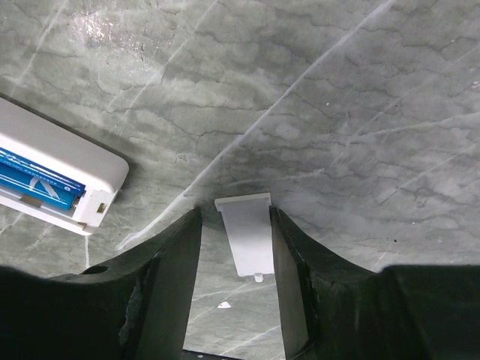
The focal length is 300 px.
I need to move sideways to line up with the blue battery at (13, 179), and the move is 86 millimetres to the left.
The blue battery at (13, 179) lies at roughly 115 millimetres from the camera.
